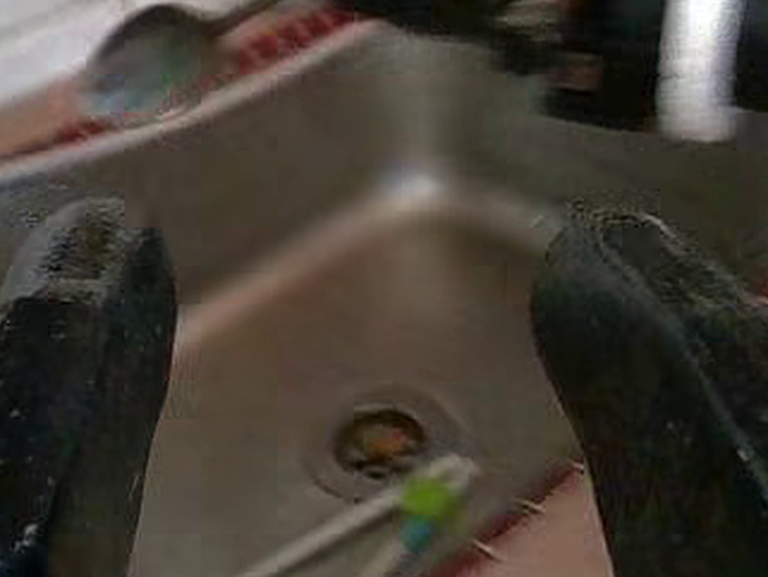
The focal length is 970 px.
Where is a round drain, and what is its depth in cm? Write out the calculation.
Position in the image: (386, 434)
Endpoints: (311, 472), (438, 407)
Span in pixels = √((438 - 311)² + (472 - 407)²) = 143 px
Physical span ≈ 8.0 cm
Depth = focal length × physical span / span in pixels = 970 × 8.0 / 143 = 54.3 cm
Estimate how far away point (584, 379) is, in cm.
9.3
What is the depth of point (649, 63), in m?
0.230
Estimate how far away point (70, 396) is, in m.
0.067
